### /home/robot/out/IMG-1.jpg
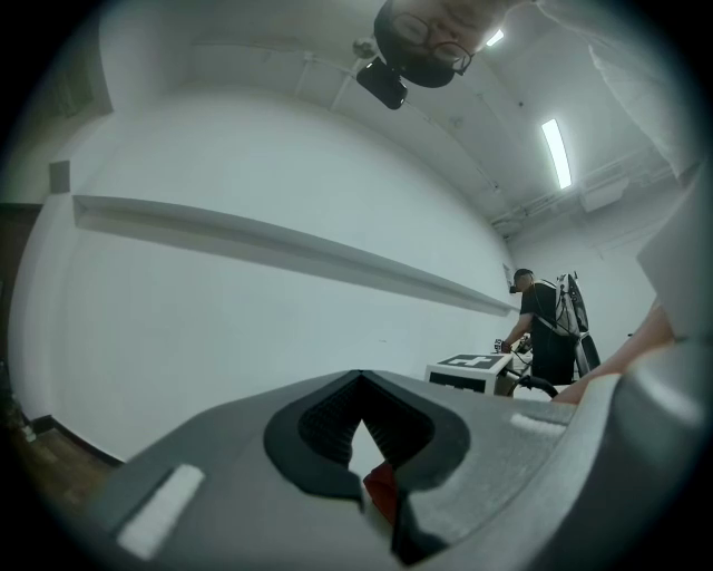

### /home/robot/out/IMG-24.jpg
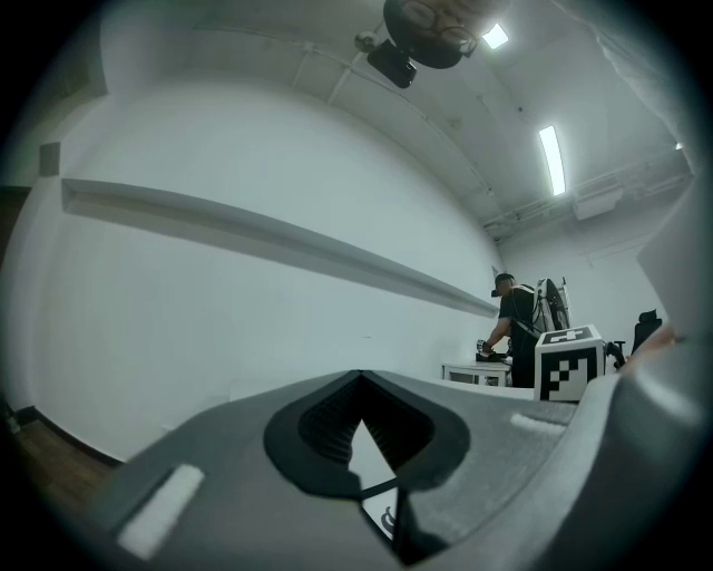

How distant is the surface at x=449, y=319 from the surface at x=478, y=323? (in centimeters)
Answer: 81 cm
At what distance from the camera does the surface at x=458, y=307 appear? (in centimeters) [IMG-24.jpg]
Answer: 165 cm
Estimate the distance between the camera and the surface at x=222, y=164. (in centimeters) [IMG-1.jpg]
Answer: 61 cm
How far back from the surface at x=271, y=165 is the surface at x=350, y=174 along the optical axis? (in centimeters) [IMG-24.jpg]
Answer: 28 cm
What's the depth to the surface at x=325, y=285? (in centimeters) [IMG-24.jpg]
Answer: 91 cm
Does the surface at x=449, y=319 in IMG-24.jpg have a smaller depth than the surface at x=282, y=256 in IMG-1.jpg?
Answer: no
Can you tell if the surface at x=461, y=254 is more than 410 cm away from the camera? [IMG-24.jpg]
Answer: no
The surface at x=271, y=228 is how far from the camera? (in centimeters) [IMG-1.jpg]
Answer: 75 cm
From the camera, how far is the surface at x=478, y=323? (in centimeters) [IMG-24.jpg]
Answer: 192 cm
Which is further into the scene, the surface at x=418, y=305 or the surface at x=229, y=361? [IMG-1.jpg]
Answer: the surface at x=418, y=305
